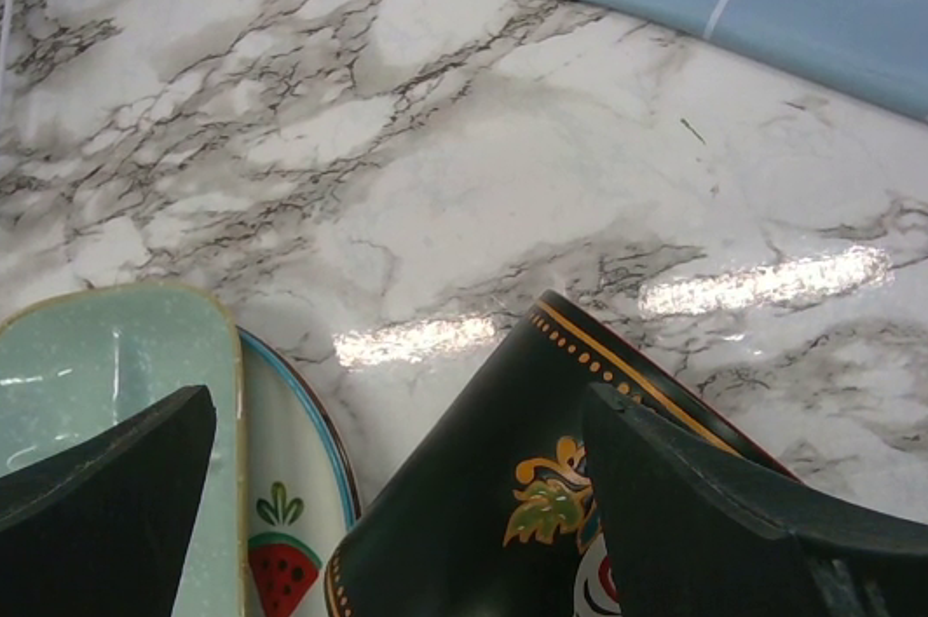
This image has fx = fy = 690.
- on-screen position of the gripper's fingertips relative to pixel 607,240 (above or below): below
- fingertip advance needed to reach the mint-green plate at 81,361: 9.3 centimeters
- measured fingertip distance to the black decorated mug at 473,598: 5.8 centimeters
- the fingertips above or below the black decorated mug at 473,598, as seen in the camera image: above
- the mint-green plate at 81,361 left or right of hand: left
